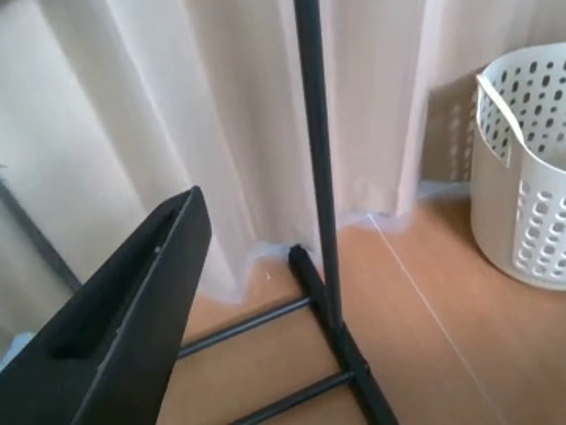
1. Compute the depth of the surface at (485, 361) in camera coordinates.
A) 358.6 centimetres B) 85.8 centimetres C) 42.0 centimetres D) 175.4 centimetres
B
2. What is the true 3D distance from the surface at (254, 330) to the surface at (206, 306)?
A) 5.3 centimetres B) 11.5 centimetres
B
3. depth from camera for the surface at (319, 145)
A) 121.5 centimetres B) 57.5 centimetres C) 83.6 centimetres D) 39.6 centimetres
B
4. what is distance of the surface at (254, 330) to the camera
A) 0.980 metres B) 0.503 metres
A
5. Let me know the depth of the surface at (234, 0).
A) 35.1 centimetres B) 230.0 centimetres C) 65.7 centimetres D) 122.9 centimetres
C
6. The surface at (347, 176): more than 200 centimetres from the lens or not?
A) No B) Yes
A
